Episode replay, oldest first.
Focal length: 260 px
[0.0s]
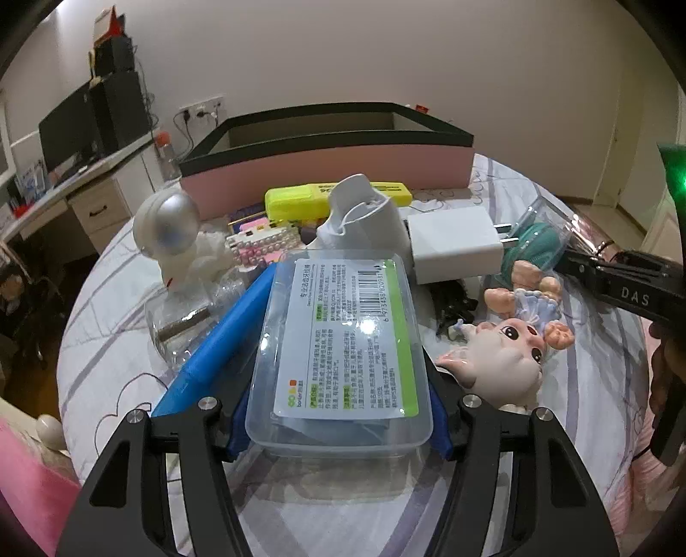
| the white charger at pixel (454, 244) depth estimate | 12.4 cm |
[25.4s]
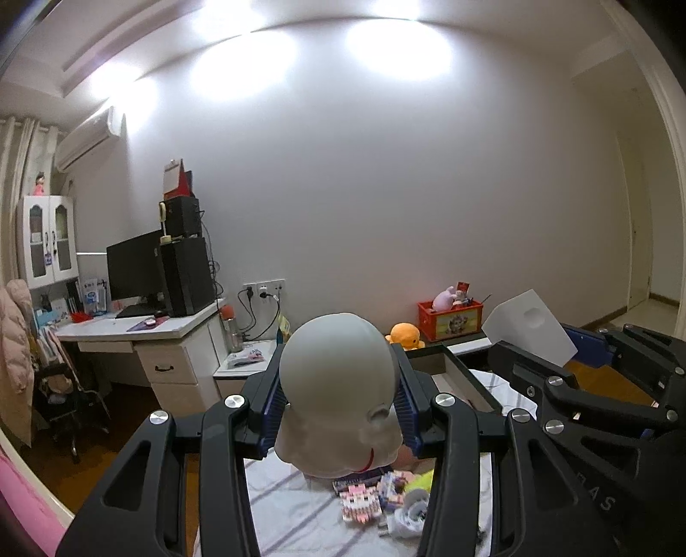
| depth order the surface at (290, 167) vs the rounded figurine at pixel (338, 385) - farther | the surface at (290, 167) |
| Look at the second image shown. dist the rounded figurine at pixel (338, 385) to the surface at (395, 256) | 141.0 cm |
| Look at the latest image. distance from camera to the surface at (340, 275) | 144.5 cm |
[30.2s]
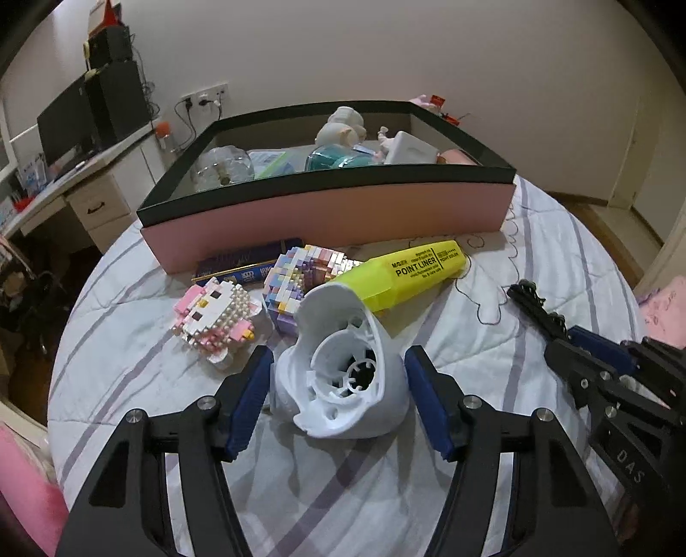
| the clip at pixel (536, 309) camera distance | 12.9 cm |
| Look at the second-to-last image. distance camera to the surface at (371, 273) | 144.7 cm |
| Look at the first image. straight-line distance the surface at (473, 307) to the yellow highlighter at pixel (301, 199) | 11.8 cm |
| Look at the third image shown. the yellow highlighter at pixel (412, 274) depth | 13.1 cm |
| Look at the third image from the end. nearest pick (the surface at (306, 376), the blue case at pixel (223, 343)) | the surface at (306, 376) |
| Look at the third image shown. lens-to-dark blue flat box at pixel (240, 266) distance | 15.9 cm |
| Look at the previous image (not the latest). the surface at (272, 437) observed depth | 7.2 cm |
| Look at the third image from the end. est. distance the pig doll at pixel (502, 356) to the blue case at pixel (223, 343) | 11.1 cm |
